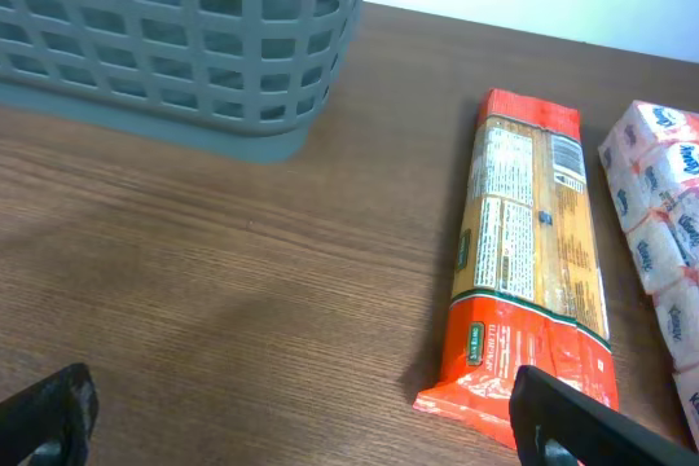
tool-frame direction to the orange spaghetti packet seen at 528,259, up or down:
down
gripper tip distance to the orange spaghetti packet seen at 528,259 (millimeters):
197
